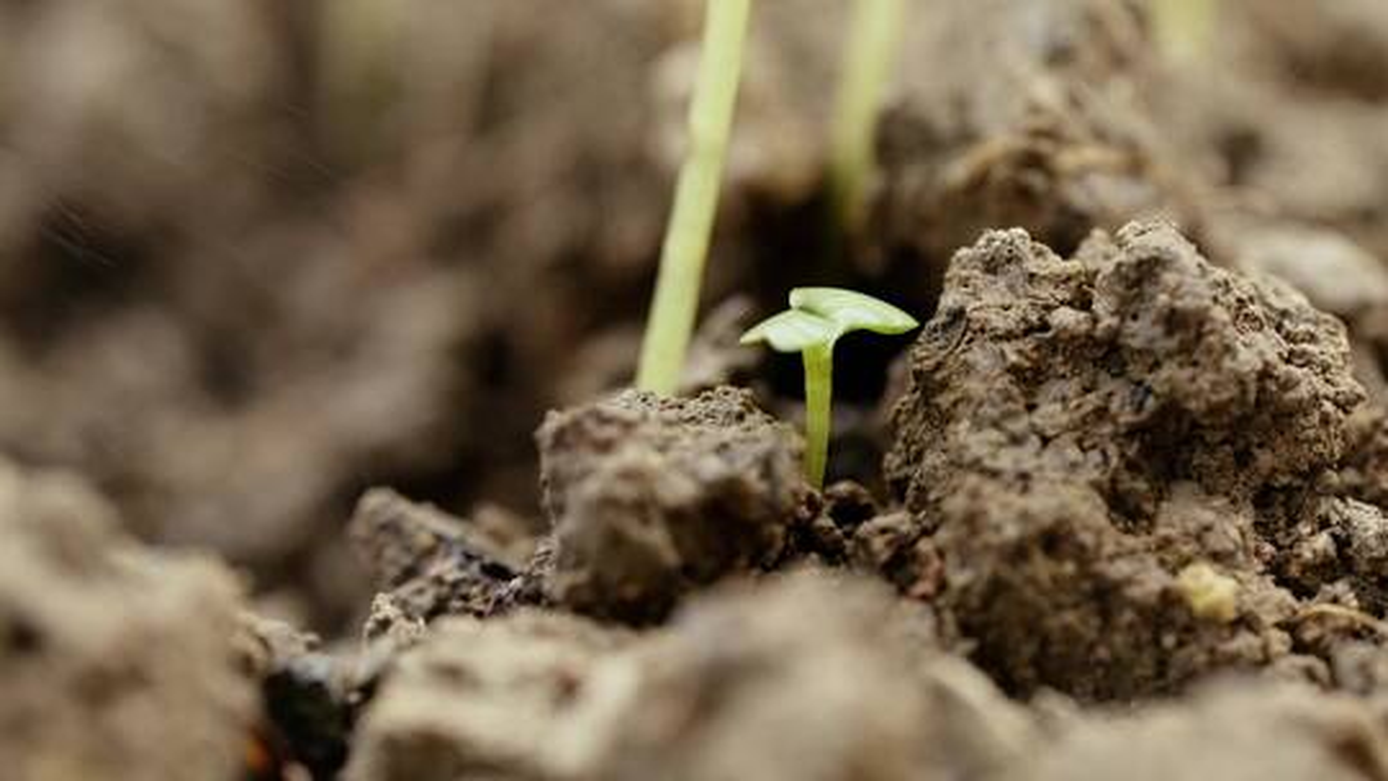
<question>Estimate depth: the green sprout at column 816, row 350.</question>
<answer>~19.3 centimeters</answer>
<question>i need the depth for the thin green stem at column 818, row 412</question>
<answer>~19.6 centimeters</answer>
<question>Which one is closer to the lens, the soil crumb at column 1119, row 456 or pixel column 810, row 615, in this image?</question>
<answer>pixel column 810, row 615</answer>
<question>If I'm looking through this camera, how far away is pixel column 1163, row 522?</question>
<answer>~18.6 centimeters</answer>
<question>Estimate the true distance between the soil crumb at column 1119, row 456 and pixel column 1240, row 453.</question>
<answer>~1.2 centimeters</answer>
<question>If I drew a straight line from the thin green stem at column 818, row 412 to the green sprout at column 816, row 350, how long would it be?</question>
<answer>~0.6 centimeters</answer>
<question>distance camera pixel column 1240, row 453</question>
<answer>~19.2 centimeters</answer>
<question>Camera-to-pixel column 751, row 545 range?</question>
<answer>~18.0 centimeters</answer>
